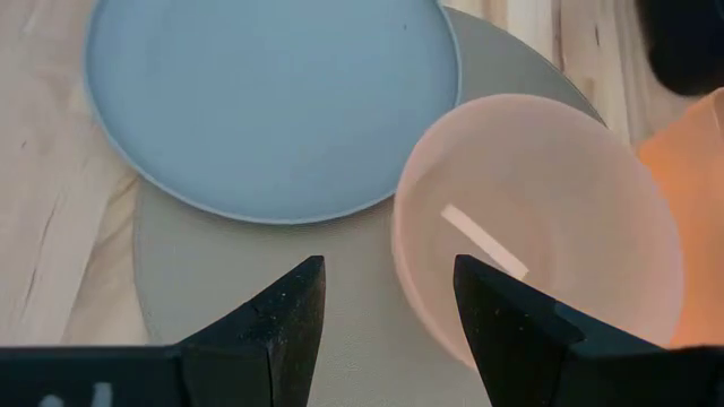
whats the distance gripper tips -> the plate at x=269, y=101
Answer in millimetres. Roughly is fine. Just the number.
201

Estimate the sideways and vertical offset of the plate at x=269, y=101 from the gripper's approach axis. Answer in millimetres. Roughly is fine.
left by 76 and up by 34

